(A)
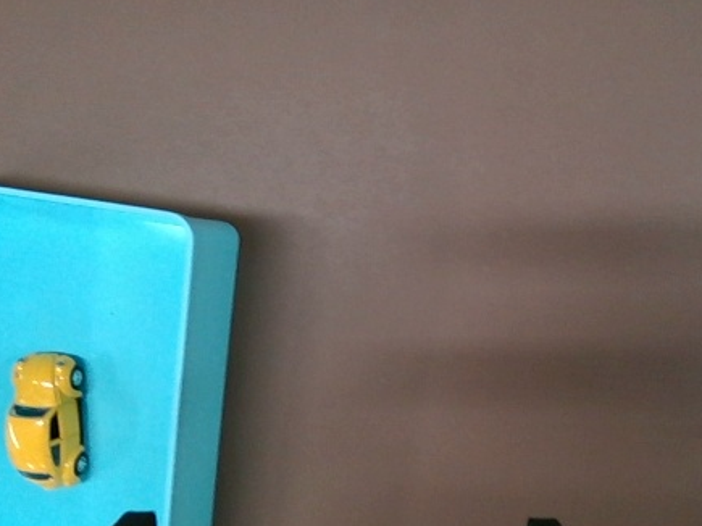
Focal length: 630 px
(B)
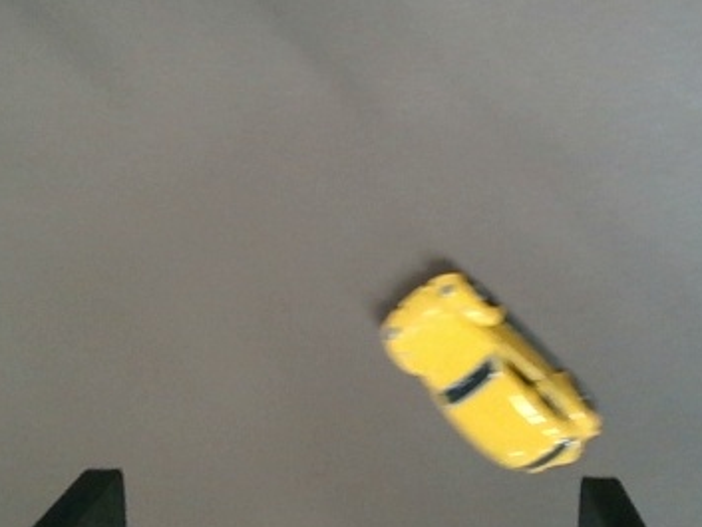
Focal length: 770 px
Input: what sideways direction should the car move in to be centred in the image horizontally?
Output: left
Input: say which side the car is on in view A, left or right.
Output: left
